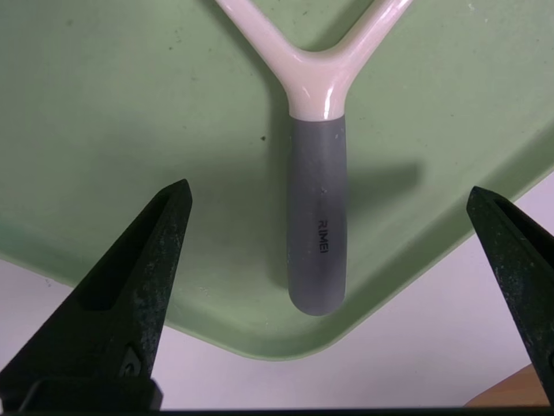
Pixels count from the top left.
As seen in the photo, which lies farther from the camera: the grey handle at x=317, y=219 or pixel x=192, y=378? Pixel x=192, y=378.
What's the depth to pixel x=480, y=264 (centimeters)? 16.4 cm.
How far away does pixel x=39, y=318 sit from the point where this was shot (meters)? 0.170 m.
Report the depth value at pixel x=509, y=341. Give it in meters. 0.197 m.
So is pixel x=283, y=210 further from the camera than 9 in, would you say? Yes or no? No.
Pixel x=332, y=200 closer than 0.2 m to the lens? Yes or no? Yes.
